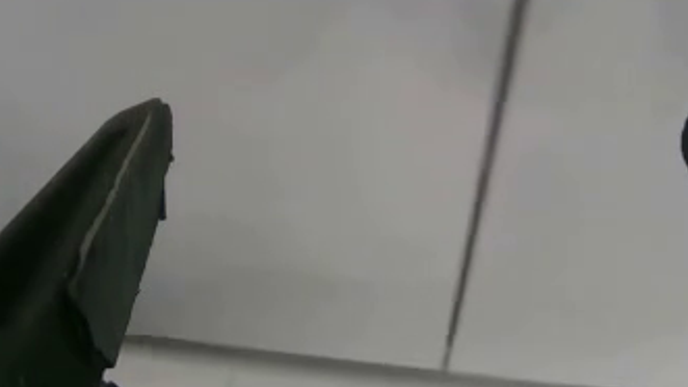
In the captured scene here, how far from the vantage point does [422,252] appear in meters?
0.440

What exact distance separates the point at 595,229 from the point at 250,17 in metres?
0.229

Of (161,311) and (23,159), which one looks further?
(161,311)

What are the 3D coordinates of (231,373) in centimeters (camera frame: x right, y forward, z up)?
(-9.7, 61.9, -15.7)

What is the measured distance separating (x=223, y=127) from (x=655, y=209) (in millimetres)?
239

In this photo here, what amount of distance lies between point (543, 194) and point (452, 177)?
0.051 metres

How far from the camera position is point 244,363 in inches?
24.26

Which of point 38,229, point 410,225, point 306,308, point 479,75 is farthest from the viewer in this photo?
point 306,308

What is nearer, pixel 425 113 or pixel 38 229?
pixel 38 229

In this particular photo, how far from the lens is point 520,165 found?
354 millimetres

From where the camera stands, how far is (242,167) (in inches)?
15.44

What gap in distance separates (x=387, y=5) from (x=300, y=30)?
4.2 centimetres

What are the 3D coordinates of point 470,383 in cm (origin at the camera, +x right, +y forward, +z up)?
(11.1, 59.9, -16.4)

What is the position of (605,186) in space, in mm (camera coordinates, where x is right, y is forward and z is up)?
(139, 355, 4)

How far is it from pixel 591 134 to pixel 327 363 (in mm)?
368

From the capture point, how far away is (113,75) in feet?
1.117

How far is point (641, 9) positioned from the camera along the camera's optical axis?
0.264m

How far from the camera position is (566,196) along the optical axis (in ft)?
1.204

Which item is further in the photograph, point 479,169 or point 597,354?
point 597,354

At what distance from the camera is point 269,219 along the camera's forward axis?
1.423 feet

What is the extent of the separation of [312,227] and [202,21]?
6.63 inches

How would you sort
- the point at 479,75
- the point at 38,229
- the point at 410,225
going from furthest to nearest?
the point at 410,225 > the point at 479,75 > the point at 38,229

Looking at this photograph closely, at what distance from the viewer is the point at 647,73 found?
0.290 meters
